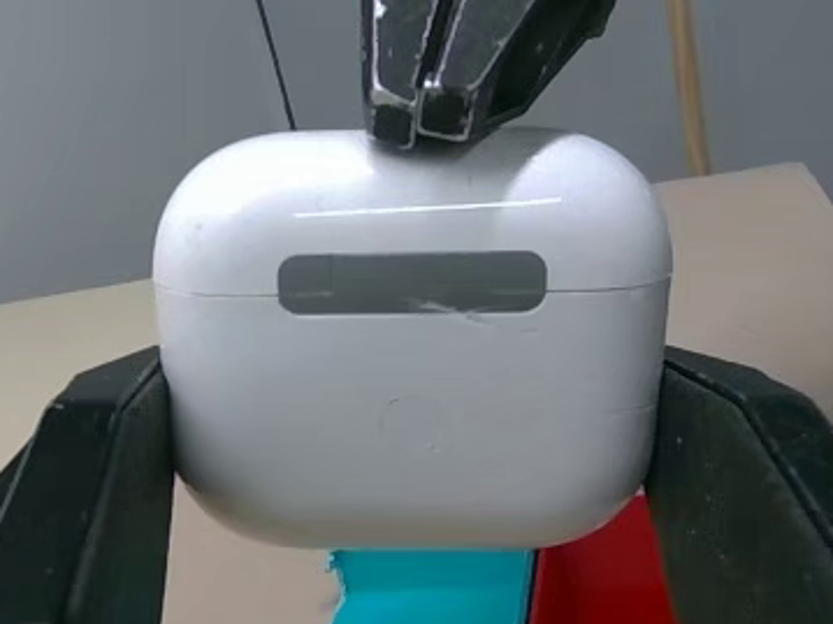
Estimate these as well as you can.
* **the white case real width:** 4.9 cm
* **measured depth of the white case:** 8.7 cm
